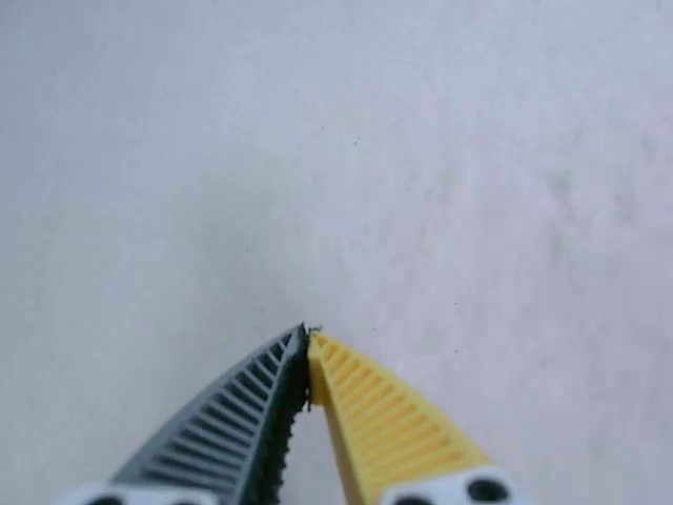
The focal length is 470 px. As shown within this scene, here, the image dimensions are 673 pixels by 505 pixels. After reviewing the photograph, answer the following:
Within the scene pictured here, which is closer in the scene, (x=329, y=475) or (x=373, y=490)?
(x=373, y=490)

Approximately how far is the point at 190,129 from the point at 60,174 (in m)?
0.082

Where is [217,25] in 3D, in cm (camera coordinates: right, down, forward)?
(-7.0, -13.2, 27.3)

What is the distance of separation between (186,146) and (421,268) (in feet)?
0.456

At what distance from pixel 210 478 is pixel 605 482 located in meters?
0.118

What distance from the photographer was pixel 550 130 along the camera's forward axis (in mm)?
187

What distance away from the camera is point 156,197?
23.5 centimetres

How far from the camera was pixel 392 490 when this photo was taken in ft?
0.251

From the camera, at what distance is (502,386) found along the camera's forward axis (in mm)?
155

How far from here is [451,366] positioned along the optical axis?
0.162 meters

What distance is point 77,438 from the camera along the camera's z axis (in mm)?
195

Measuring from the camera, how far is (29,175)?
0.271m

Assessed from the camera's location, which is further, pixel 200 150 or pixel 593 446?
pixel 200 150

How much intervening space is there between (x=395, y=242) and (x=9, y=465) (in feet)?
0.616

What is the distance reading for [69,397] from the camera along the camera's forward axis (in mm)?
204

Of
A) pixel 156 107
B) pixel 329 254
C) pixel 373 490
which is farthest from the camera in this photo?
pixel 156 107

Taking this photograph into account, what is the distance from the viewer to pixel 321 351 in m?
0.121

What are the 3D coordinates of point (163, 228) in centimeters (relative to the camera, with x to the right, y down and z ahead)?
(-8.3, -1.3, 22.5)

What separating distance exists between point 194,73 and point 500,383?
0.730 feet

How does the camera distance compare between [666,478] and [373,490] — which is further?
[666,478]

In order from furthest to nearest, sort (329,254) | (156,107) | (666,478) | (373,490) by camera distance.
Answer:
(156,107) → (329,254) → (666,478) → (373,490)

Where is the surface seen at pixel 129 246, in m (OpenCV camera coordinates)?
(-0.100, -0.005, 0.227)

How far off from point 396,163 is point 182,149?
113 mm
